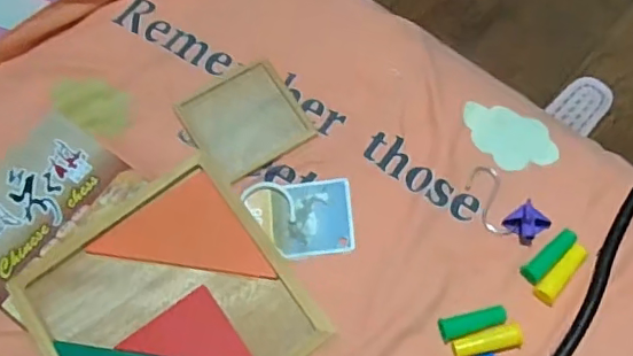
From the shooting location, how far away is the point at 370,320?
0.55 m

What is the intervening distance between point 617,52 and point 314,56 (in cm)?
78.6

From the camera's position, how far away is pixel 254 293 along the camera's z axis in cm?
37.2

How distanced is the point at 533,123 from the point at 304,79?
230 millimetres

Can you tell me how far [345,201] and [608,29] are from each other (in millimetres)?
877

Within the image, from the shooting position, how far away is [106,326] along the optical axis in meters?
0.38

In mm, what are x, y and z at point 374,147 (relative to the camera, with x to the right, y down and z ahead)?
(56, -29, 618)

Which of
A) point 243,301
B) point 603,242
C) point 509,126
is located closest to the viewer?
point 243,301

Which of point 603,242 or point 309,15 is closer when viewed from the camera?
point 603,242

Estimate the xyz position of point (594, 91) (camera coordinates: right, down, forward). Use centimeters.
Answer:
(49.1, -15.3, 112.2)

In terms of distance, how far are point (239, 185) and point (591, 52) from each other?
87.3 cm

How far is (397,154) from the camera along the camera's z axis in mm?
615

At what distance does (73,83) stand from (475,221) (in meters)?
0.42

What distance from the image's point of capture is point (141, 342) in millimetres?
375

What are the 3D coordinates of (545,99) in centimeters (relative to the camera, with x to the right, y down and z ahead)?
(41.5, -14.2, 115.2)

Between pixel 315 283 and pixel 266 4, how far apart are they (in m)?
0.30

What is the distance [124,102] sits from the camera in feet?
2.14

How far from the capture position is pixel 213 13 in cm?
67.1

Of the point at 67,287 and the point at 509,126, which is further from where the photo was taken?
the point at 509,126

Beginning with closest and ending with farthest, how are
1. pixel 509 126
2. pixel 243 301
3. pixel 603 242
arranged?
1. pixel 243 301
2. pixel 603 242
3. pixel 509 126

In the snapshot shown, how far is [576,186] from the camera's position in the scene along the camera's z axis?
23.14 inches

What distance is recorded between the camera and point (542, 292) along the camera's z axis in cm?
54.8
